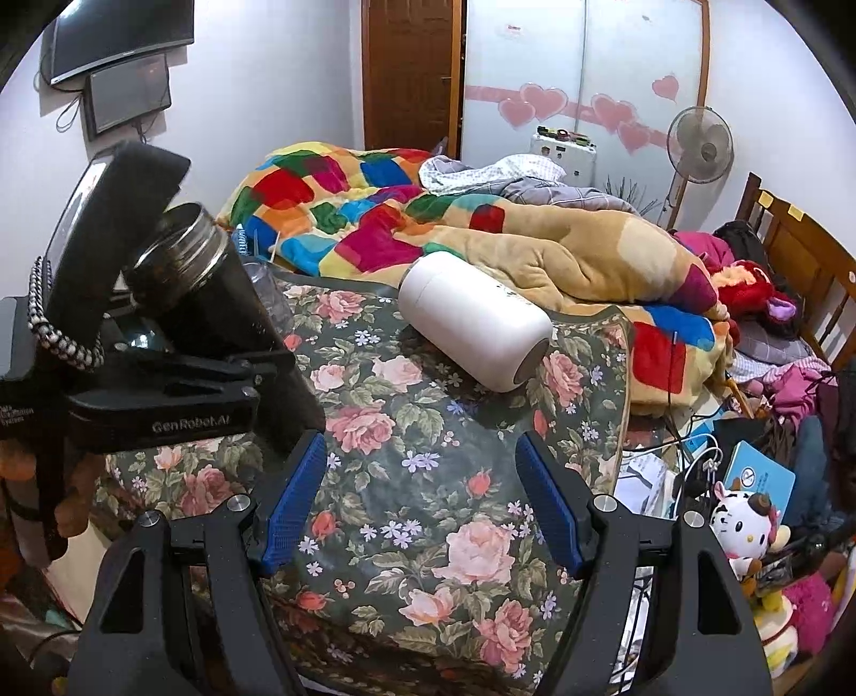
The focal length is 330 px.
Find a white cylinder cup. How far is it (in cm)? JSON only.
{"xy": [476, 322], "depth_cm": 26.4}
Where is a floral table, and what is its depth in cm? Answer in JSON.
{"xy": [428, 471], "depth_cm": 25.3}
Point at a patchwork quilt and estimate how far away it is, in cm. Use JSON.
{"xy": [428, 225], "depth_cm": 72.4}
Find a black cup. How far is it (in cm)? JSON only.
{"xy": [214, 300], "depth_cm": 13.6}
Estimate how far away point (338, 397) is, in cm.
30.3
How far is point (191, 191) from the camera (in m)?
1.172
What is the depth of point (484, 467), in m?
0.254
